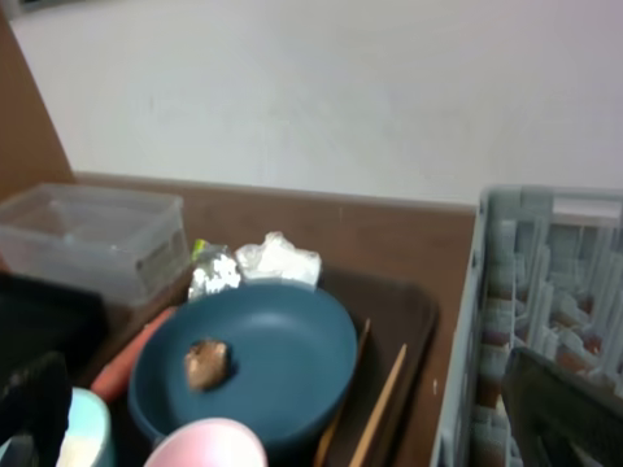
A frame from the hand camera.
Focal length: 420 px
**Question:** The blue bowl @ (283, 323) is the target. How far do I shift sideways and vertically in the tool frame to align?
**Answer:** Left by 0.8 cm, then down by 20.4 cm

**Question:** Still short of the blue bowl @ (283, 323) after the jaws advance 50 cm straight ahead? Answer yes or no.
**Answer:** No

